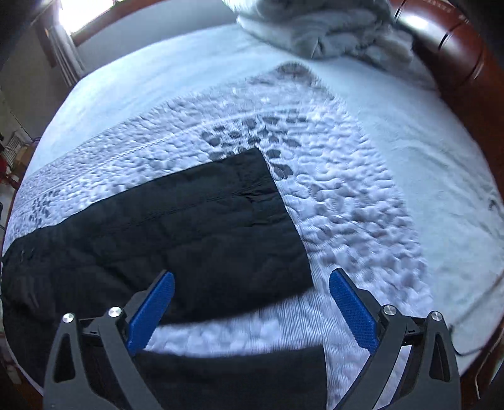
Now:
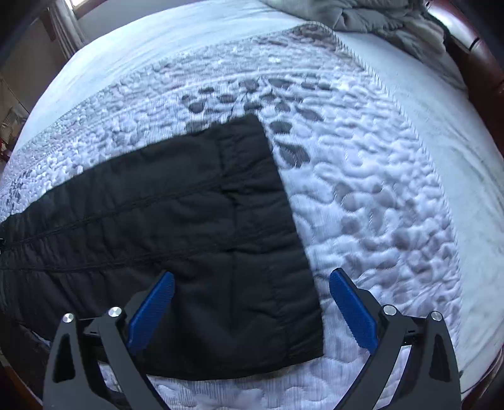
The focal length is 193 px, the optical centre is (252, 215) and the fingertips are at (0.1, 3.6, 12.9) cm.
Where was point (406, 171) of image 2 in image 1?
[361, 172]
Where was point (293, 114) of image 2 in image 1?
[281, 143]
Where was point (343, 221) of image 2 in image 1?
[315, 207]
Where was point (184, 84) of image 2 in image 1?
[200, 123]
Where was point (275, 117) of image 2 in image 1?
[269, 147]
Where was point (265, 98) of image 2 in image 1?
[261, 133]
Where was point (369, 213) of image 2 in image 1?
[333, 201]
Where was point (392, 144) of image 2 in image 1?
[352, 155]
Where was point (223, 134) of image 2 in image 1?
[238, 161]
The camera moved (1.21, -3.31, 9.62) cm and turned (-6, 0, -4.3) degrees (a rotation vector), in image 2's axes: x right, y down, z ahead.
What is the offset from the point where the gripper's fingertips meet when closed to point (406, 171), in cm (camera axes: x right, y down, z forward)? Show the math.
In image 1: (361, 172)
Lens distortion: too large to triangulate
Estimated depth ≈ 14.5 cm
Right of the camera ≈ 15.5 cm
Down from the camera ≈ -4.4 cm
From the fingertips = (right, down, depth) − fingertips = (15.5, -4.4, 14.5) − (0.1, 3.6, 12.9) = (15.4, -8.0, 1.6) cm
Between the fingers? no
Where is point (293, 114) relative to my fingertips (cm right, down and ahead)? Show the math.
In image 1: (281, 143)
Lens distortion: too large to triangulate
Estimated depth ≈ 17.9 cm
Right of the camera ≈ 4.3 cm
Down from the camera ≈ -10.5 cm
From the fingertips = (right, down, depth) − fingertips = (4.3, -10.5, 17.9) − (0.1, 3.6, 12.9) = (4.2, -14.1, 5.0) cm
Between the fingers? no
